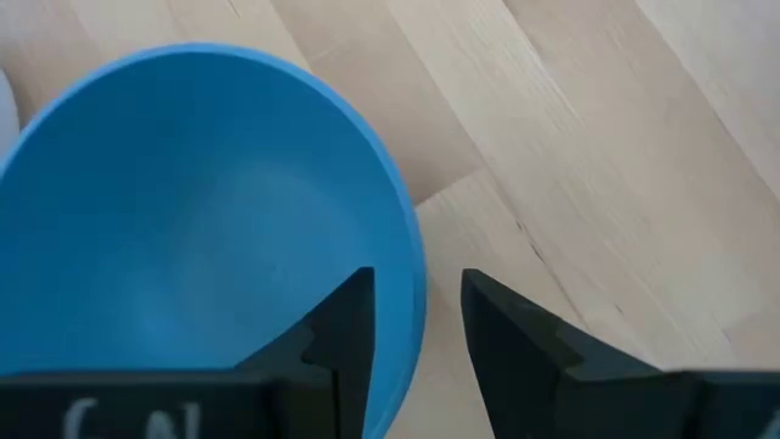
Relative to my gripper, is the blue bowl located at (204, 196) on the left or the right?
Left, judging by the image.
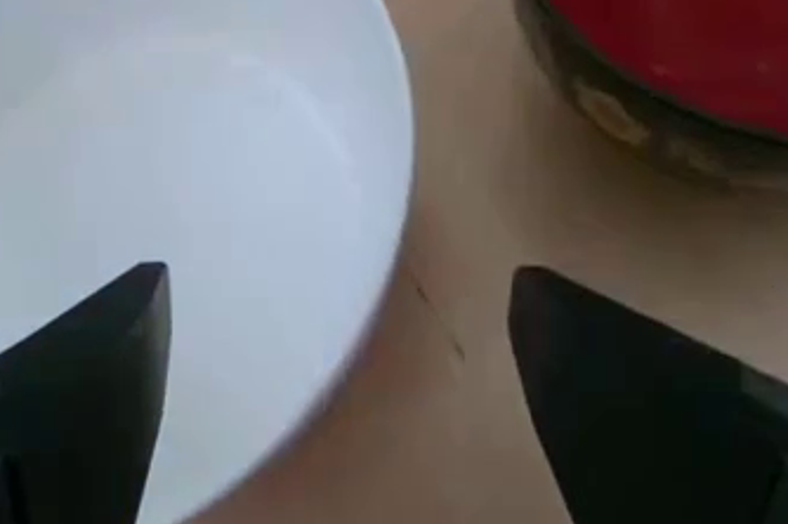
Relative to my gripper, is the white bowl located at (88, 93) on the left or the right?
Left, judging by the image.
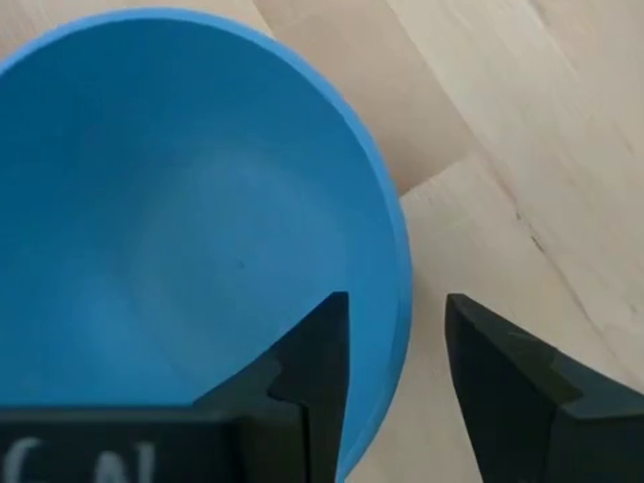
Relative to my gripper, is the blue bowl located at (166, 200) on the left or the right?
Left, judging by the image.
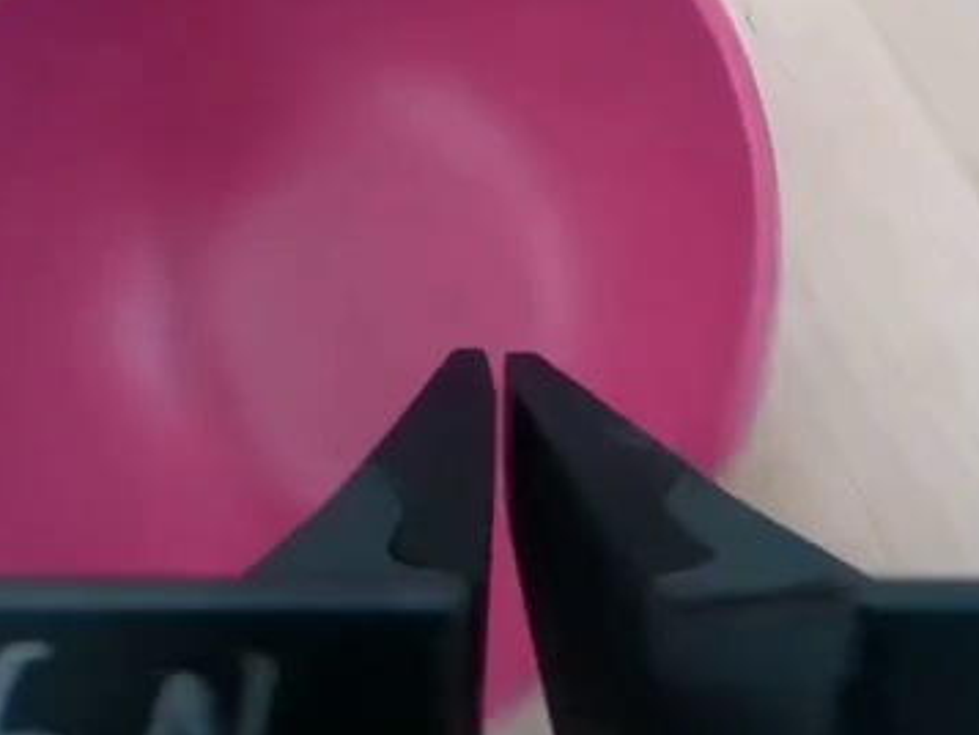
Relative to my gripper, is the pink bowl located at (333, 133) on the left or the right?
Left, judging by the image.
